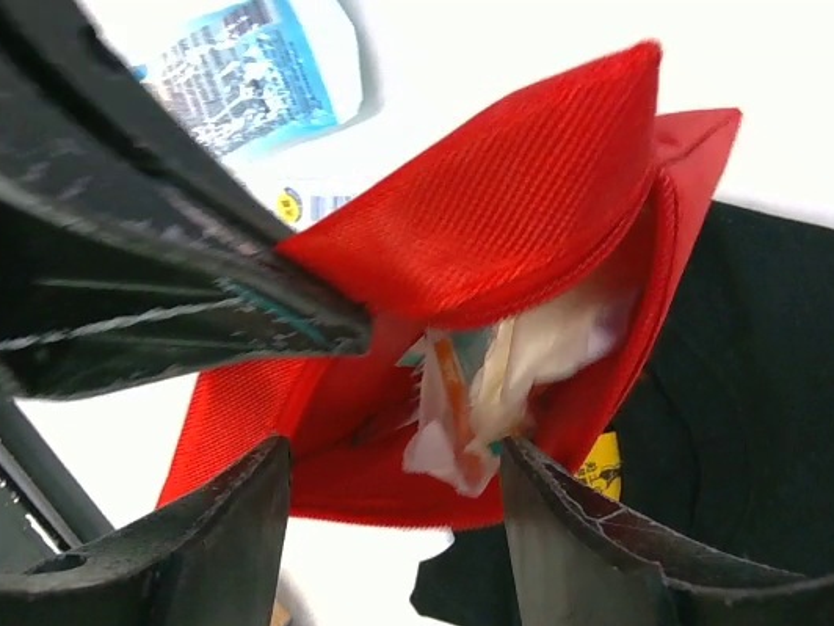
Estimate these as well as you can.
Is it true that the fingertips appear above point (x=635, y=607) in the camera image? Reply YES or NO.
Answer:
YES
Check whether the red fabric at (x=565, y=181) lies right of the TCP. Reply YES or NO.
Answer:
YES
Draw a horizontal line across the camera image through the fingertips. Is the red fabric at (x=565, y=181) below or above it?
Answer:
above
